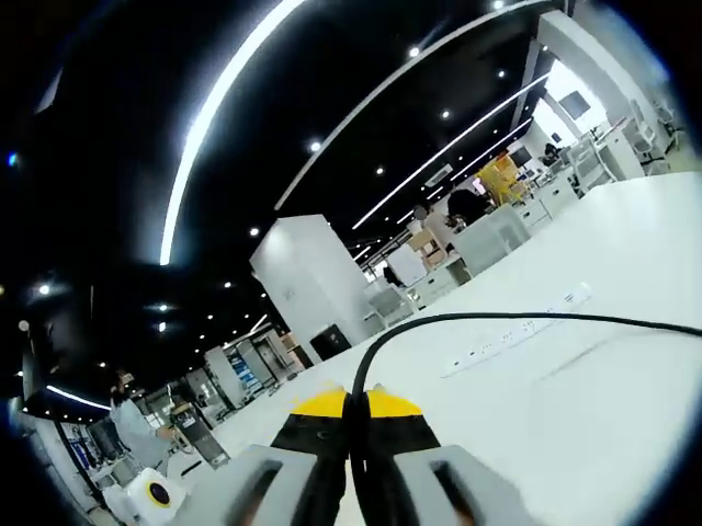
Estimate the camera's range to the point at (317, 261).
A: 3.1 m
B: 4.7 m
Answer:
A
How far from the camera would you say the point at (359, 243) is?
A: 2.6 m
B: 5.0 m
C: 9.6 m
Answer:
B
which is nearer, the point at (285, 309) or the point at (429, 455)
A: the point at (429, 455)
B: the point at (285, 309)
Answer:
A
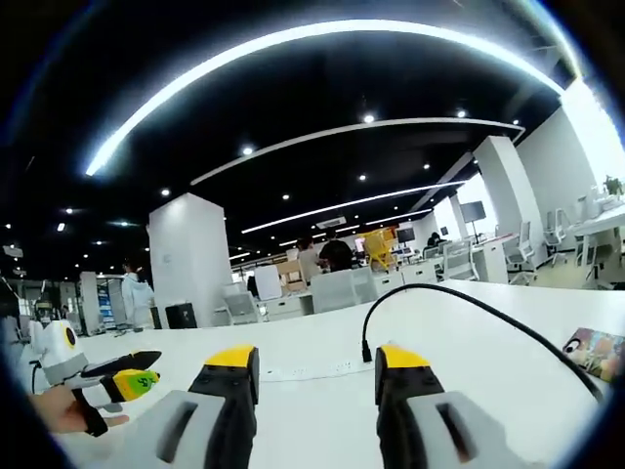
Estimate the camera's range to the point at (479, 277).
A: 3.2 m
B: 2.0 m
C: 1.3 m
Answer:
B
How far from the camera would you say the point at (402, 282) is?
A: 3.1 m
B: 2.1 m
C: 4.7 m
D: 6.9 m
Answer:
B
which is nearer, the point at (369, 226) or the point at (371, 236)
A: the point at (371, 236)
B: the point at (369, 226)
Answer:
A
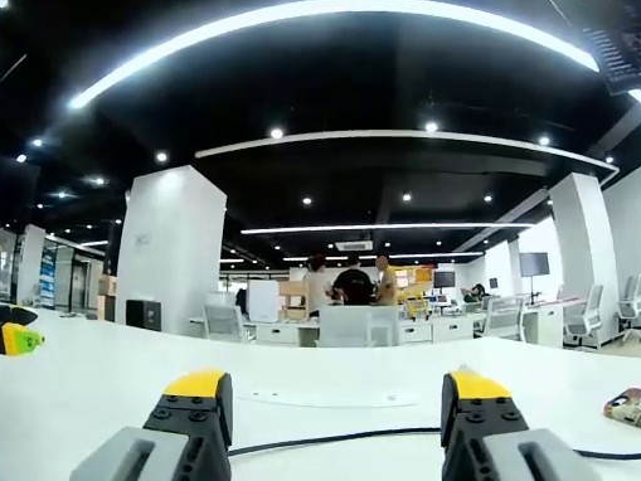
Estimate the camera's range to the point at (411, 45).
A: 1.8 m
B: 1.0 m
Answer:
A
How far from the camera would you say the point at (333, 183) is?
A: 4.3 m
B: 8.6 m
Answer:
A
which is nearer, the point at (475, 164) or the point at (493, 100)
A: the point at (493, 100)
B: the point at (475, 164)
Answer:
A
